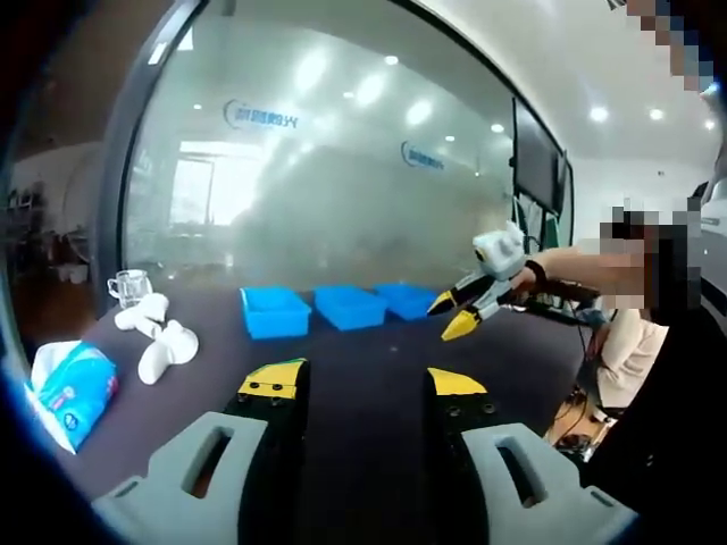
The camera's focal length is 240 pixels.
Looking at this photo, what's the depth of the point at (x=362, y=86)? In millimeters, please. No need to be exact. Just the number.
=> 707
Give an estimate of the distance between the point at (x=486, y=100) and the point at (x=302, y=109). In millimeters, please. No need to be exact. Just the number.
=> 1190
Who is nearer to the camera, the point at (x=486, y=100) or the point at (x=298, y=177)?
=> point at (x=298, y=177)
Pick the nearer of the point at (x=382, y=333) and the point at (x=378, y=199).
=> point at (x=382, y=333)
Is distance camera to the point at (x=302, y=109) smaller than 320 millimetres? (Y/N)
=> N
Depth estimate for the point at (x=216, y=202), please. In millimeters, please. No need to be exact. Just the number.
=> 555
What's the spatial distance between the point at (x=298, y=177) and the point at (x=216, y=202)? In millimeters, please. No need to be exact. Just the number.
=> 257
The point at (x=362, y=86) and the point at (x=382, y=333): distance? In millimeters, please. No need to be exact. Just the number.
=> 832
